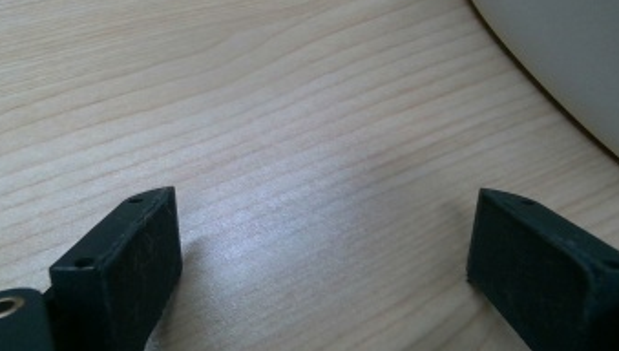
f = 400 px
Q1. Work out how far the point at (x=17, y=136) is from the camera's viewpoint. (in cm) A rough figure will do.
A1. It's roughly 12 centimeters from the lens.

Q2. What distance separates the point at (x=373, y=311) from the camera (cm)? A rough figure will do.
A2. 10 centimeters.

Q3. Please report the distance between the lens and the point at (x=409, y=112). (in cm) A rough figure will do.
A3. Roughly 13 centimeters from the viewpoint.

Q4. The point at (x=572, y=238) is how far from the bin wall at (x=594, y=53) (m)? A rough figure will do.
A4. Best guess: 0.07 meters.

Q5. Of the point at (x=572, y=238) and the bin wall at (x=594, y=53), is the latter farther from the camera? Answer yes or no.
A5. yes

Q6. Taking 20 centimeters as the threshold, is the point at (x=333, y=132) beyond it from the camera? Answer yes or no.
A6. no

